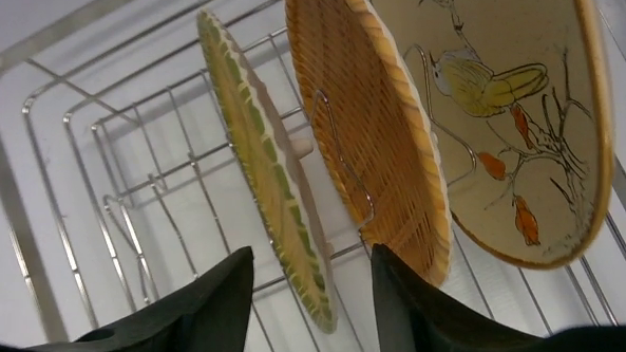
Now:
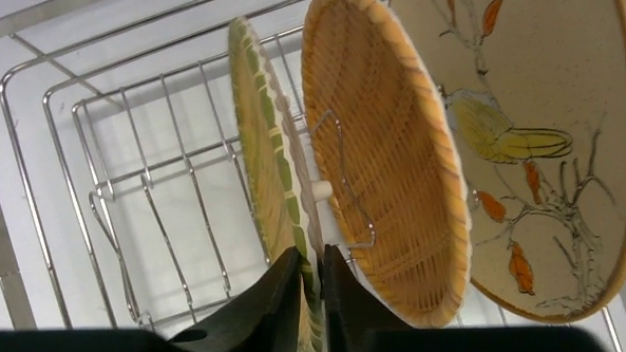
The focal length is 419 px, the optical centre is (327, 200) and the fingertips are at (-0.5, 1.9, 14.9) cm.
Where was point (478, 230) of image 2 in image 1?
[485, 194]
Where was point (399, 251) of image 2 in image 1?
[401, 220]
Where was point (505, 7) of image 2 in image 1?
out of view
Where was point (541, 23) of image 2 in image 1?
out of view
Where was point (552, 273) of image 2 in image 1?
[554, 216]
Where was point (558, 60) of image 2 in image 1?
out of view
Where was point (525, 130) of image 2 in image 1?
[504, 74]
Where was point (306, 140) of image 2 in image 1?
[310, 133]
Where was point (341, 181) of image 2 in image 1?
[344, 164]
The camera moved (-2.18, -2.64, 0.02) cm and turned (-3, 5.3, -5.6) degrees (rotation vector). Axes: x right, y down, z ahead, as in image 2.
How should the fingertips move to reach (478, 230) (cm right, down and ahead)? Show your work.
Match in image 1: (485, 194)
Lens distortion: small
Corrected for the turn = (485, 194) rotated by (3, -5.3, 5.6) degrees = (443, 186)
Disparity in y = 186 - 230 = -44 px
Pixels from centre = 186 - 200 = -14 px
Depth = (focal length * move down - pixels from centre * move ahead) / disparity = (419 * (-2.64) - (-14) * 0.02) / (-44) = (-1106.16 - (-0.28)) / (-44) = -1105.88 / (-44) = 25.1 cm
Right of the camera = (x - centre x) * depth / focal length = (478 - 327) * 25.1 / 419 = 9.0 cm
Down from the camera = (y - centre y) * depth / focal length = (230 - 200) * 25.1 / 419 = 1.8 cm
From the fingertips = (right, down, depth) - fingertips = (9.0, 1.8, 25.1) - (-0.5, 1.9, 14.9) = (9.5, -0.1, 10.2) cm
Between the fingers? no
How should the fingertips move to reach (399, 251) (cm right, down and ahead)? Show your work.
Match in image 1: (401, 220)
Lens distortion: small
Corrected for the turn = (401, 220) rotated by (3, -5.3, 5.6) degrees = (360, 203)
Disparity in y = 203 - 251 = -48 px
Pixels from centre = 203 - 200 = 3 px
Depth = (focal length * move down - pixels from centre * move ahead) / disparity = (419 * (-2.64) - 3 * 0.02) / (-48) = (-1106.16 - 0.06) / (-48) = -1106.22 / (-48) = 23.0 cm
Right of the camera = (x - centre x) * depth / focal length = (399 - 327) * 23.0 / 419 = 4.0 cm
Down from the camera = (y - centre y) * depth / focal length = (251 - 200) * 23.0 / 419 = 2.8 cm
From the fingertips = (right, down, depth) - fingertips = (4.0, 2.8, 23.0) - (-0.5, 1.9, 14.9) = (4.5, 0.9, 8.1) cm
Between the fingers? no
